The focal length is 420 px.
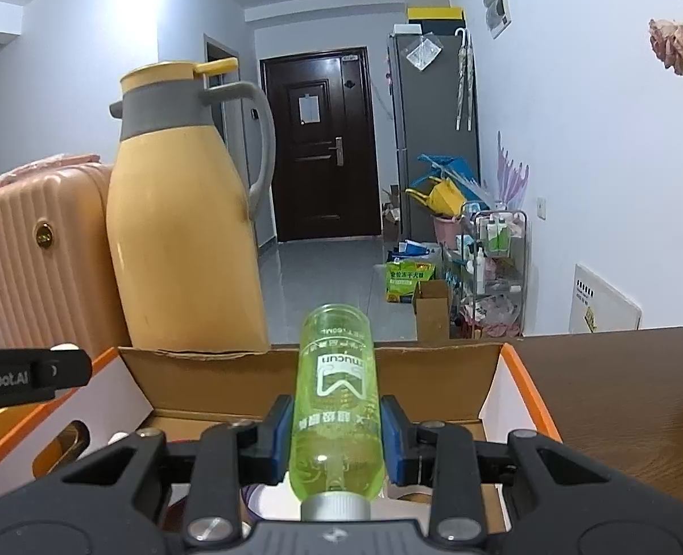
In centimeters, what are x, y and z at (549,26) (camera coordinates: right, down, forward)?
(73.7, -90.8, 118.2)

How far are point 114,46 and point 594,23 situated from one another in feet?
8.815

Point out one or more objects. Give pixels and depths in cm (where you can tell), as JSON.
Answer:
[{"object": "green transparent bottle", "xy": [339, 396]}, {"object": "open cardboard box", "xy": [212, 384], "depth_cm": 32.8}, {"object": "dark door", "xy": [316, 143], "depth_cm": 427.8}, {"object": "dark wooden table", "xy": [649, 424], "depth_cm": 26.5}]

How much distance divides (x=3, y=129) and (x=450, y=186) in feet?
11.096

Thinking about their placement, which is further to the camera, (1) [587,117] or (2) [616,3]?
(1) [587,117]

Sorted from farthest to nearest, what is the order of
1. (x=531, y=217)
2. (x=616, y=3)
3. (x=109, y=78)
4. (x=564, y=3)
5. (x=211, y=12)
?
(x=211, y=12), (x=109, y=78), (x=531, y=217), (x=564, y=3), (x=616, y=3)

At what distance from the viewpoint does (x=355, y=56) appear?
397.3 centimetres

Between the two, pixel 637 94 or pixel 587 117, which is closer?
pixel 637 94

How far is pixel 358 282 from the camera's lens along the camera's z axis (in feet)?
10.591

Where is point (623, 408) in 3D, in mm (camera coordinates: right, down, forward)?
(243, 108, 292)

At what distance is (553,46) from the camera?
3.945 feet

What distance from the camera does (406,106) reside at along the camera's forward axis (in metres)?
2.633

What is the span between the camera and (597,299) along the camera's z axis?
3.542 ft

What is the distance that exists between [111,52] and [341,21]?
2546 mm

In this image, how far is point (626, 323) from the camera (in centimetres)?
90.7

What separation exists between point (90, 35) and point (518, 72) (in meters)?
2.663

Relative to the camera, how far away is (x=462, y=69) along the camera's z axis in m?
2.487

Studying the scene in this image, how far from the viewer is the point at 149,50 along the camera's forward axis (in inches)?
86.70
